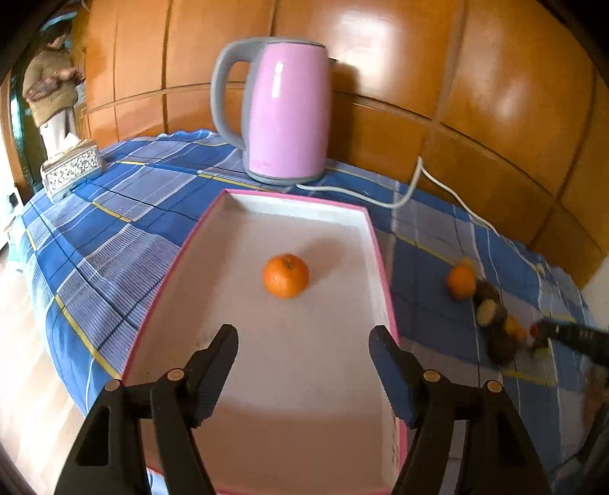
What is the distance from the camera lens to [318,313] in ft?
0.669

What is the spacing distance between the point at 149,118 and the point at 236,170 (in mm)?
565

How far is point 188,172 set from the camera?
1.252ft

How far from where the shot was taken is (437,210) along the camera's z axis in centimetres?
40.0

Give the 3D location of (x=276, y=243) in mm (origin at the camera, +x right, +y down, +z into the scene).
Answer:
(-30, -24, 262)

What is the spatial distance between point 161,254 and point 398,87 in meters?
0.507

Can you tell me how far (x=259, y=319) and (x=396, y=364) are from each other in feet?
0.445

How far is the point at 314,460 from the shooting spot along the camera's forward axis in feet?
0.384

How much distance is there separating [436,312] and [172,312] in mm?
269

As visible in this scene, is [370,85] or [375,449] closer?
[375,449]

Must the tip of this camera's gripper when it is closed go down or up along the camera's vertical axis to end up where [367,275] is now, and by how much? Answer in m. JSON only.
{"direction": "up", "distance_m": 0.023}

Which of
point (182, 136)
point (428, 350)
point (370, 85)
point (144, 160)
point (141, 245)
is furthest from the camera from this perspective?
point (182, 136)

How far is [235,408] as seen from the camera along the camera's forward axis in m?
0.138

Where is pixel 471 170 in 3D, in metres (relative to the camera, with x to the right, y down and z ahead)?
(0.369, -0.207, 0.384)

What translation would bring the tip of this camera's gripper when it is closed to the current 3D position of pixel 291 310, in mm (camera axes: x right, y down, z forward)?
(-10, 5, 72)

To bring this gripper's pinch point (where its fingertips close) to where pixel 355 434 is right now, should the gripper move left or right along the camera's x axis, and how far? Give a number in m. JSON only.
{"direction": "right", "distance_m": 0.038}

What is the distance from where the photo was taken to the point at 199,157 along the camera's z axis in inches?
17.32

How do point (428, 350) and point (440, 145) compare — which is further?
point (440, 145)

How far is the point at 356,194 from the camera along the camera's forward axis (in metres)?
0.362

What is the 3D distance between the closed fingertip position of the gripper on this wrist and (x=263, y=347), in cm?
6.2

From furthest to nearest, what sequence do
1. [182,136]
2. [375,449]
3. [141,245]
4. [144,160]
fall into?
[182,136] → [144,160] → [141,245] → [375,449]

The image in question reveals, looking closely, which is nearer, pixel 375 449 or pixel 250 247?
pixel 375 449

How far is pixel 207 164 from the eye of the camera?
0.413m

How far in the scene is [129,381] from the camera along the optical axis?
0.114 meters

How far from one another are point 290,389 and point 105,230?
0.333 m

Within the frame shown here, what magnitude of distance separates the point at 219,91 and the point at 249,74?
53 mm

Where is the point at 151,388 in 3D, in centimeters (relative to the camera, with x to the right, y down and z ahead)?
(-5.6, 4.5, 6.4)
